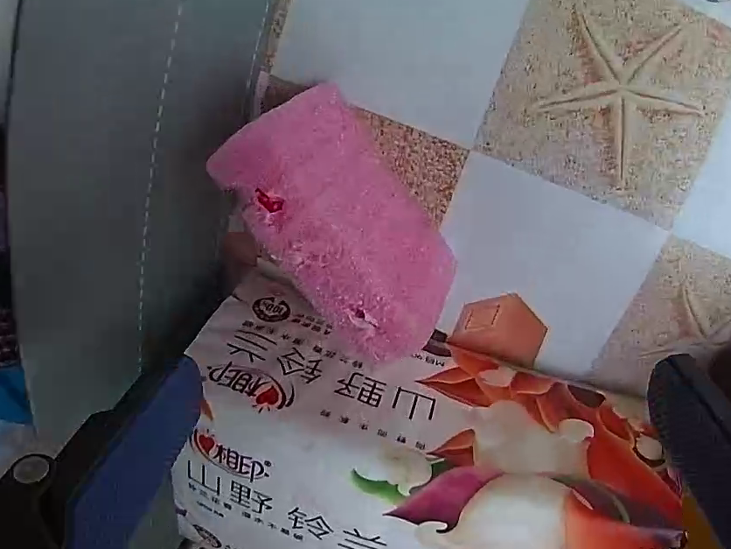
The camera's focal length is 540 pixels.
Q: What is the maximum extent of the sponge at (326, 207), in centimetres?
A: 6.7 centimetres
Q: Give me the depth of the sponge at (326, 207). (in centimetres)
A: 12.2 centimetres
